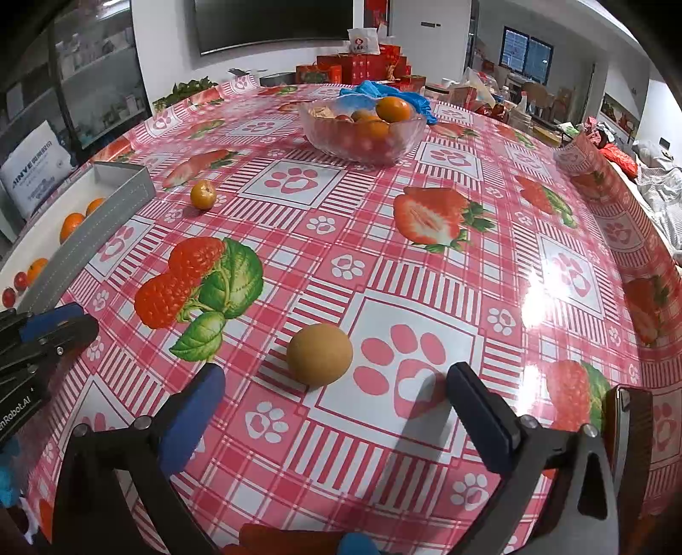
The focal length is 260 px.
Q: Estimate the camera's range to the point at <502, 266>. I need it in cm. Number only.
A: 15.5
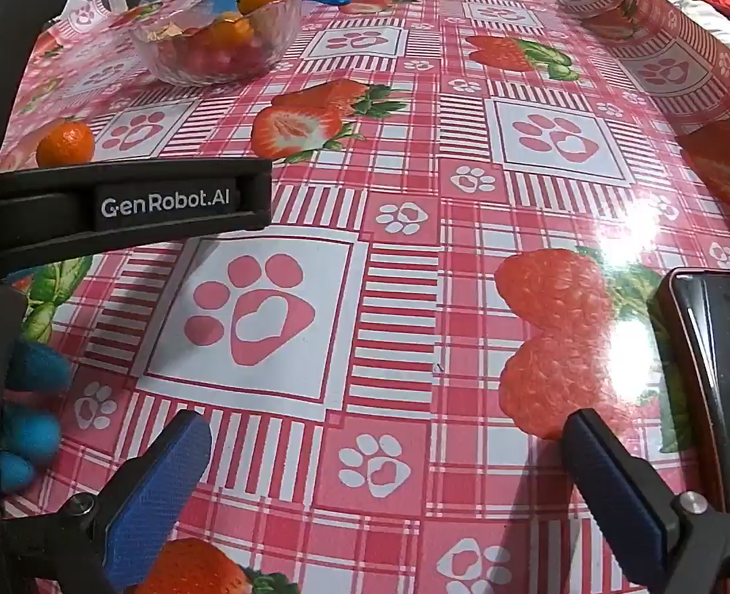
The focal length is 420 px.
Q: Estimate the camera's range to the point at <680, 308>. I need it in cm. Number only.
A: 12.0
